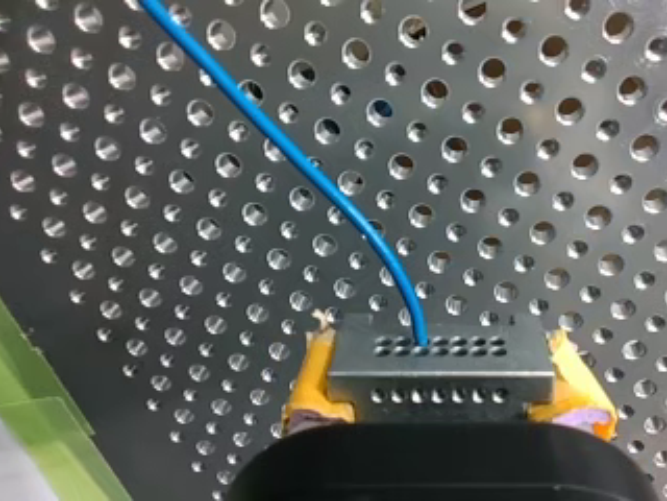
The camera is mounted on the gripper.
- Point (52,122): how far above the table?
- 0.0 cm
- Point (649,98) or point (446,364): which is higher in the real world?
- point (446,364)
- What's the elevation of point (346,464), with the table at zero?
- 15.1 cm
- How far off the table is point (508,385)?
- 11.8 cm
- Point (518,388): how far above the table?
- 11.8 cm
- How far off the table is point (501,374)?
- 11.7 cm
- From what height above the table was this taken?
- 21.0 cm
